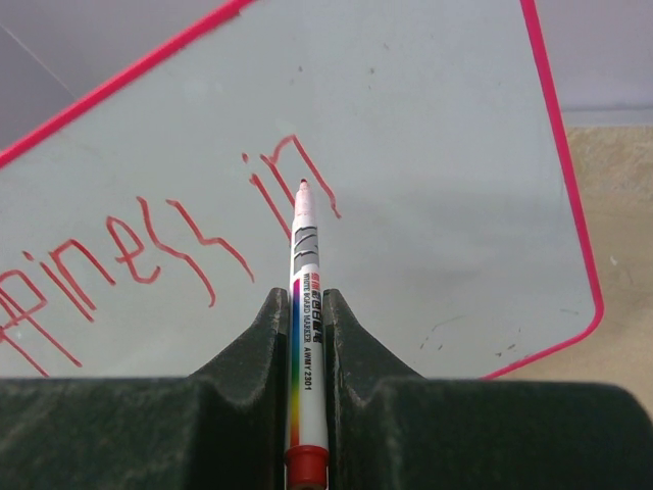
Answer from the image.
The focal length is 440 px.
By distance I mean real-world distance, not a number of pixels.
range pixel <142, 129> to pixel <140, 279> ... 3.5 in
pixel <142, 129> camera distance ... 8.5 in
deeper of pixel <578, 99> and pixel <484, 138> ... pixel <578, 99>
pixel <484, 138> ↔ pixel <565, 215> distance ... 2.9 in
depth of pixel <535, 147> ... 9.1 in
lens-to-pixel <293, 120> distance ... 8.6 in
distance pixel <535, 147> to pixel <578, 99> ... 11.2 in
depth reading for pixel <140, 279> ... 10.1 in
